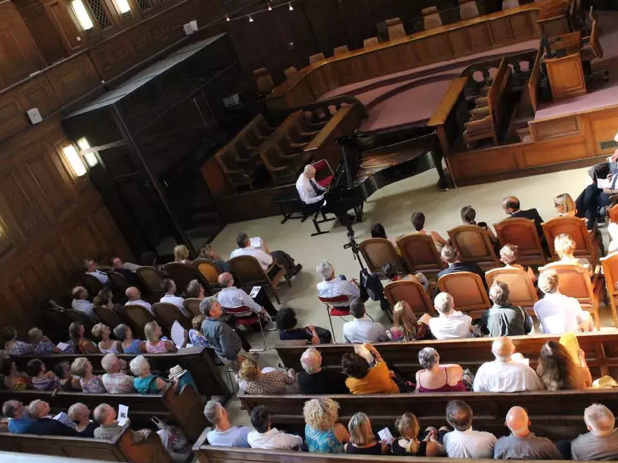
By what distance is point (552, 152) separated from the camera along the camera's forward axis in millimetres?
7775

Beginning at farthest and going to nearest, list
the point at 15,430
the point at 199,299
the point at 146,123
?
the point at 146,123
the point at 199,299
the point at 15,430

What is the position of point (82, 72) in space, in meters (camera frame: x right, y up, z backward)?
(-3.85, 2.71, -10.04)

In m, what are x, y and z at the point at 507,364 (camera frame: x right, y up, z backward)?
(1.29, -0.87, -3.76)

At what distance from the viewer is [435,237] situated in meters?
6.18

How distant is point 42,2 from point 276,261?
6.01m

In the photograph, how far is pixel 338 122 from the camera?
10646 millimetres

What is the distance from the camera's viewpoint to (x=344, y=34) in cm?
1450

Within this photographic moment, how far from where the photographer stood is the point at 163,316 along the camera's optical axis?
23.2 feet

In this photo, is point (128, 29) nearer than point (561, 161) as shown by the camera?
No

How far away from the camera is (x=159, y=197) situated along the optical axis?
31.3 feet

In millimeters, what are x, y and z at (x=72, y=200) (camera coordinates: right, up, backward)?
(-3856, 508, -9652)

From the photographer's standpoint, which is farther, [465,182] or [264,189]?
[264,189]

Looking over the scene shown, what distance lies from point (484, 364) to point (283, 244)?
5.51 meters

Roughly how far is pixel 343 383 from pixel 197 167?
690cm

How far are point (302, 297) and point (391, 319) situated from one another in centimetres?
158

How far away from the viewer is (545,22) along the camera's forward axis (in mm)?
9142

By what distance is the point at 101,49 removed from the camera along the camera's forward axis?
412 inches

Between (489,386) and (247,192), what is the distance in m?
7.05

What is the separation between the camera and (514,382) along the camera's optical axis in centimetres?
374

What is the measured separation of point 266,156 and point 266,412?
6.90 meters

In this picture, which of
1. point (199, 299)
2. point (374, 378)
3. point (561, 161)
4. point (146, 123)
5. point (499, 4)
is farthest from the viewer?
point (499, 4)

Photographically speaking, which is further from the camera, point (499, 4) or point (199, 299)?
point (499, 4)
